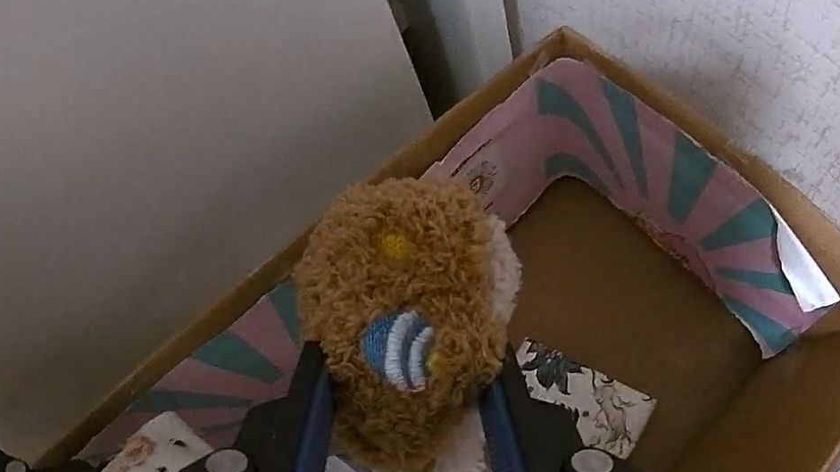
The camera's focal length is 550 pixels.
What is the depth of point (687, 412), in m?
0.20
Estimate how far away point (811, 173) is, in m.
0.15
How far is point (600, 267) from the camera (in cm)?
23.9
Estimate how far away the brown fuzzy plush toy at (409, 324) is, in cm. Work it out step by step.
Real span ≈ 4.4 cm
Opposite edges: (298, 298), (504, 346)
Span in pixels = sqrt((504 - 298)^2 + (346 - 298)^2) = 212 px
Depth = focal length * real span / span in pixels = 550 * 4.4 / 212 = 11.4 cm
